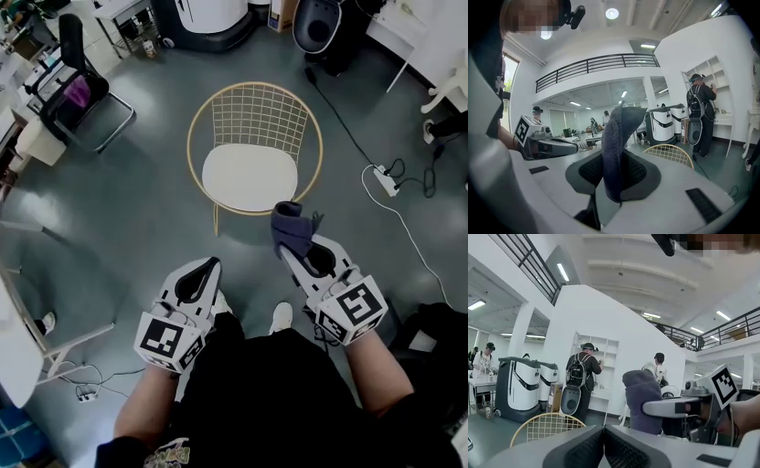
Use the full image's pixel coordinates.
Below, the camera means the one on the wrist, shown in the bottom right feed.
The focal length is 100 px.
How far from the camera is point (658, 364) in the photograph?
2.028 m

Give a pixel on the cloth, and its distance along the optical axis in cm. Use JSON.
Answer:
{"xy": [642, 400], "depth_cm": 18.4}

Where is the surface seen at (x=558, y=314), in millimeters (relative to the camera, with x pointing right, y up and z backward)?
(-1572, 1108, -2813)

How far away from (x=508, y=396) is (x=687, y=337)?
6.060 m

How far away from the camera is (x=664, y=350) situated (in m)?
2.604

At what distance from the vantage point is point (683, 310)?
5593 millimetres

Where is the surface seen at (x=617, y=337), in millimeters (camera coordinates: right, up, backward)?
(86, 323, -2600)

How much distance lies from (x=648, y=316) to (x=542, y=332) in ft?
19.736

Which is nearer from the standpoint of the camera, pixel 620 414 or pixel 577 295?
pixel 620 414

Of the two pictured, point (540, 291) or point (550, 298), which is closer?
point (540, 291)

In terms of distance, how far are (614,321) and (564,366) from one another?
1703 millimetres

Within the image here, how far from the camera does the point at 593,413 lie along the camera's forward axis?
7.279ft

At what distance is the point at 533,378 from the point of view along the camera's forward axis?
1416mm

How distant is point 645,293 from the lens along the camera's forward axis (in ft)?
18.500

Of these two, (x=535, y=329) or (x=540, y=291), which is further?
(x=535, y=329)

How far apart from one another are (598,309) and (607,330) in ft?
2.271

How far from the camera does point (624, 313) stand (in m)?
2.818

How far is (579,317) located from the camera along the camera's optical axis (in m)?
2.750
